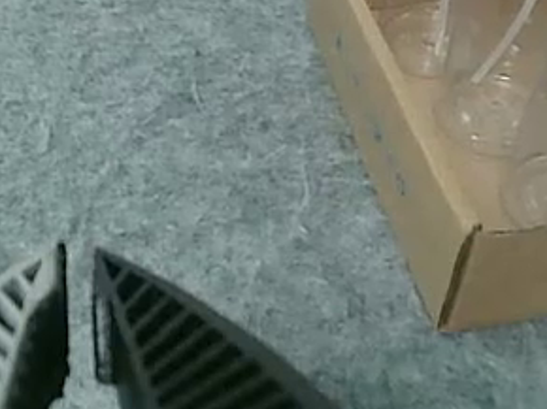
Q1. For this image, is the camera closer to the point at (172, 338) or not, when compared with the point at (287, 255)? Answer yes or no.
A1. yes

Q2. Between the point at (287, 255) and the point at (180, 360), how far is it? A rough figure will do.
A2. Taking depth into account, the point at (180, 360) and the point at (287, 255) are 22 cm apart.

Q3. Give me the range from the camera to the point at (265, 249). A rough figure will do.
A3. The depth of the point at (265, 249) is 32 cm.

Q4. From the point at (306, 12), how far is the point at (172, 338)? A rough figure will do.
A4. Measured in 3D, the distance from the point at (306, 12) to the point at (172, 338) is 30 cm.

